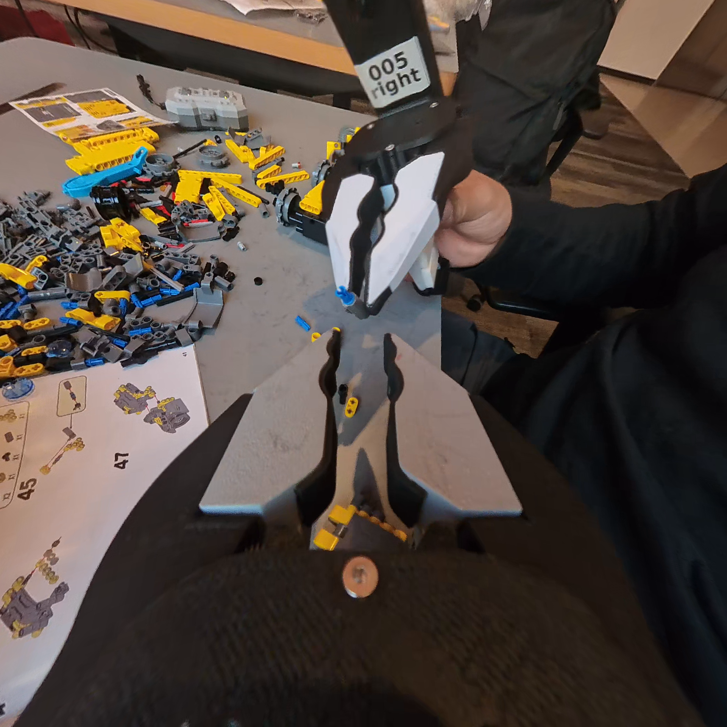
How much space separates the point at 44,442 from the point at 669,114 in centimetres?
550.6

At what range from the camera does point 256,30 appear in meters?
0.487

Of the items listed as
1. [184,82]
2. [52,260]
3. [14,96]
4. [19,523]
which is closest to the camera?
[19,523]

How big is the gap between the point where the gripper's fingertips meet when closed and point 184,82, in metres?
0.674

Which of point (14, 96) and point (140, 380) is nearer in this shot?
point (140, 380)

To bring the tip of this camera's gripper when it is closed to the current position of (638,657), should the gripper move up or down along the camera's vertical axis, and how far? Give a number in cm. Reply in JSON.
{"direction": "down", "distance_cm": 5.8}

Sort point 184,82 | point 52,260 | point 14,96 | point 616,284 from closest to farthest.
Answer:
point 52,260, point 616,284, point 14,96, point 184,82

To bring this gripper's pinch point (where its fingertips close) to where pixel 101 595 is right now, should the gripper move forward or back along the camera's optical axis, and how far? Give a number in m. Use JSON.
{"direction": "back", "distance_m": 0.101}

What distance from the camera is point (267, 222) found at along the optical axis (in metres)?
0.347

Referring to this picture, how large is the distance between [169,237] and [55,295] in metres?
0.107

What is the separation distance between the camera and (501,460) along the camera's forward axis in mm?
74

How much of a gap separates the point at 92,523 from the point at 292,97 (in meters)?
0.689

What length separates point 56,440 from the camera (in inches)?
7.57

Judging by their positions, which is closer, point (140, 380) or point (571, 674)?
point (571, 674)

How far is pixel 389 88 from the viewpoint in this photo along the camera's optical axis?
0.196 meters

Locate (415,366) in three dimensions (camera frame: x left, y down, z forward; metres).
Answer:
(-0.018, 0.001, 0.107)

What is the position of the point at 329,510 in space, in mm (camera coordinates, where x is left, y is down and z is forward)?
(22, 93, 193)

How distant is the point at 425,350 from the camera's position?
10.94 inches

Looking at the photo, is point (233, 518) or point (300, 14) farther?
point (300, 14)

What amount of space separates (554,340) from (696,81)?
18.743ft

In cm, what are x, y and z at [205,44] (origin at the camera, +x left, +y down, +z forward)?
(27.4, -55.3, 52.9)

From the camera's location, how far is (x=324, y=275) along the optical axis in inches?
12.30

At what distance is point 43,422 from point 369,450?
0.702 feet

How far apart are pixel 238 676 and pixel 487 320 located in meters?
1.362

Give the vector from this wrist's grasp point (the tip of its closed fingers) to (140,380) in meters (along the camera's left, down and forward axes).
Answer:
(0.162, 0.028, 0.070)

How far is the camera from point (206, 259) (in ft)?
0.990

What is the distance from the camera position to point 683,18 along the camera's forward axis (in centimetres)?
339.2
